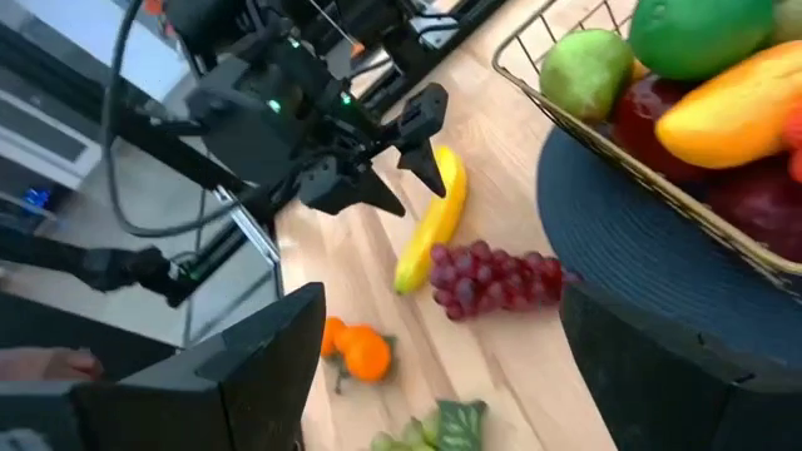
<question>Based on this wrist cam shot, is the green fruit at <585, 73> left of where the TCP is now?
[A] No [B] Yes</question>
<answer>[A] No</answer>
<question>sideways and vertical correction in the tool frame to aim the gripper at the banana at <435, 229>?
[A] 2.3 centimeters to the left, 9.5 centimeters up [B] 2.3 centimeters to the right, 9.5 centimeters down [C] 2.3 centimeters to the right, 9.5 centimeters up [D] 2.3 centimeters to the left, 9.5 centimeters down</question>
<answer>[B] 2.3 centimeters to the right, 9.5 centimeters down</answer>
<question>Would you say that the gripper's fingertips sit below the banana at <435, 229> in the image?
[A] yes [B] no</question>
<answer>[A] yes</answer>
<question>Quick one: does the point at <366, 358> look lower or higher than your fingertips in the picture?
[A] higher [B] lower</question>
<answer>[B] lower</answer>
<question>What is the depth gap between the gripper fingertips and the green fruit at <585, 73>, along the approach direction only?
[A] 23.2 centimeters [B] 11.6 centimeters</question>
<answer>[A] 23.2 centimeters</answer>
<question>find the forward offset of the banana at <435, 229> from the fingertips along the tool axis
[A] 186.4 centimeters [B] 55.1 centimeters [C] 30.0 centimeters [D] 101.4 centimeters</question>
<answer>[C] 30.0 centimeters</answer>
